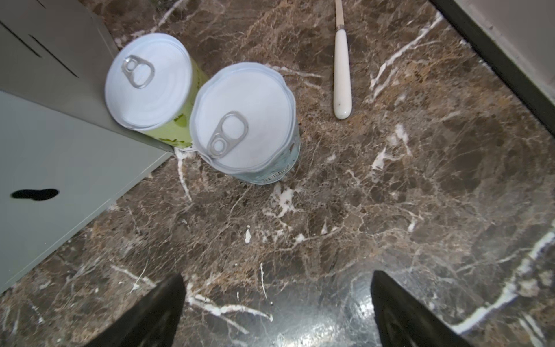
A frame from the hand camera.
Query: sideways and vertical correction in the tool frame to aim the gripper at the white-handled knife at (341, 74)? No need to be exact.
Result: Right: 0.06 m; up: 0.08 m.
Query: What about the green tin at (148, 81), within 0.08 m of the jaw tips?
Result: Nope.
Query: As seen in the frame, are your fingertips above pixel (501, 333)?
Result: Yep.
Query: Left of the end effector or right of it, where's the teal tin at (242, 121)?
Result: Left.
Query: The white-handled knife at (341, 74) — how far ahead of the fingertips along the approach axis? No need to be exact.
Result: 0.13 m.
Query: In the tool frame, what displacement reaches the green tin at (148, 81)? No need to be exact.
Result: Left: 0.10 m; up: 0.08 m; forward: 0.10 m.
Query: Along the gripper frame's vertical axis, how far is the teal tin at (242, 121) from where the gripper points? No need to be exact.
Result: Up: 0.06 m.
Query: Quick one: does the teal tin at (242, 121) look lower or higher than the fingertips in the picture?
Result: Higher.
